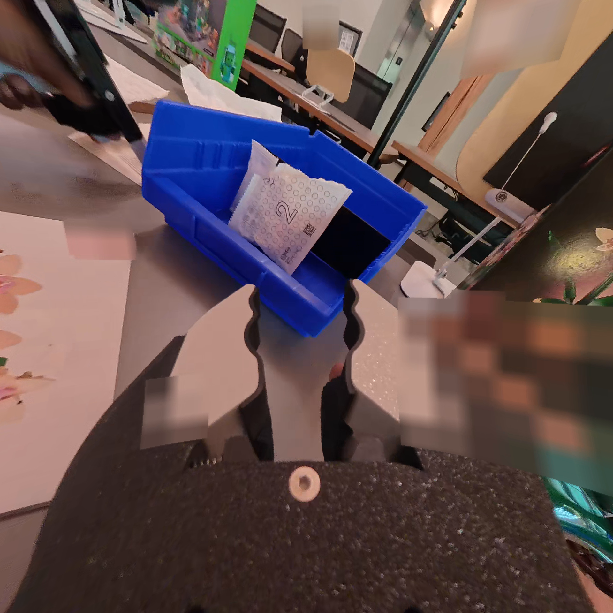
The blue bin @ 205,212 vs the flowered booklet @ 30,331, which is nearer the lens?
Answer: flowered booklet
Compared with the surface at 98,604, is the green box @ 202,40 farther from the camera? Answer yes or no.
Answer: Yes.
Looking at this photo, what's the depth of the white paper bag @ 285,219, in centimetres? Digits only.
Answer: 27.5
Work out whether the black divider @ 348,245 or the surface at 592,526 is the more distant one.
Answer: black divider @ 348,245
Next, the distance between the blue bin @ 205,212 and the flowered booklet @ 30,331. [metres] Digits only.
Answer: 0.137
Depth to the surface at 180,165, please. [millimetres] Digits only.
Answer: 238
